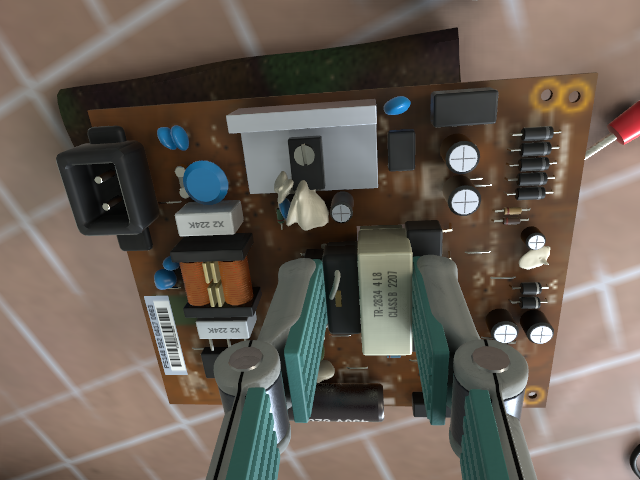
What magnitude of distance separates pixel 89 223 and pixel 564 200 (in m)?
0.15

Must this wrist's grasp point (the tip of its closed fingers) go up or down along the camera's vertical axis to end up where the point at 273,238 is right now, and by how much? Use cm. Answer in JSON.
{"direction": "up", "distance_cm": 2.3}

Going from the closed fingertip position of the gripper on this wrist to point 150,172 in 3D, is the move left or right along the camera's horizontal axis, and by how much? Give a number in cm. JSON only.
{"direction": "left", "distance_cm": 6.9}

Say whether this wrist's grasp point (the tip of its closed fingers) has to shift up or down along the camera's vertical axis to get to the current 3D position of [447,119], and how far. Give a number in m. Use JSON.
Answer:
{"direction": "up", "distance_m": 0.056}

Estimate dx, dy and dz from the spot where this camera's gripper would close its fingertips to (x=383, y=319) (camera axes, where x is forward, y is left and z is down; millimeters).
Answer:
(6, -6, 2)

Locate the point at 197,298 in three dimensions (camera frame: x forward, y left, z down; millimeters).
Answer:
(150, 41, 19)

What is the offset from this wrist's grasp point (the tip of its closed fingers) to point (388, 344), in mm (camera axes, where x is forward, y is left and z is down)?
(10, -8, 10)

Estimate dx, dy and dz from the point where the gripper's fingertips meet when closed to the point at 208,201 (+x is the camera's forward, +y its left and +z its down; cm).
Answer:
(0.8, 4.9, -3.5)

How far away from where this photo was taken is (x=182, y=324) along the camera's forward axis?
0.17 meters

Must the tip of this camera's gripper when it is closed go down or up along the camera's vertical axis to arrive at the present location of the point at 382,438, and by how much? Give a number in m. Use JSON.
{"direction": "down", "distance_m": 0.085}

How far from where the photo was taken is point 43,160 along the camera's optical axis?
0.649 feet

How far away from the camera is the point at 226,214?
13.8 centimetres

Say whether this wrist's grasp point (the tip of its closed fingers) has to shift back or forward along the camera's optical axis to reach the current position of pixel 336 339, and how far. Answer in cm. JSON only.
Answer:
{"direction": "forward", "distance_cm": 3.4}

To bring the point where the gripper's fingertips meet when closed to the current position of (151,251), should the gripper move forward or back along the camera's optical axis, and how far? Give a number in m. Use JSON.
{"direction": "forward", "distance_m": 0.027}

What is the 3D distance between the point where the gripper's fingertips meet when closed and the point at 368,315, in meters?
0.007

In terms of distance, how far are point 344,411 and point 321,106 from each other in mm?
107

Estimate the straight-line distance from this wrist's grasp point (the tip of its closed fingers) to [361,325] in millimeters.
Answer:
10

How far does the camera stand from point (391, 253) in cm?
13.1

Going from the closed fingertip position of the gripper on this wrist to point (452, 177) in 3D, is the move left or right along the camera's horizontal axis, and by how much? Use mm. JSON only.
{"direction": "right", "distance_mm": 26}

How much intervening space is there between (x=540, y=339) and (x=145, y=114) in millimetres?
146
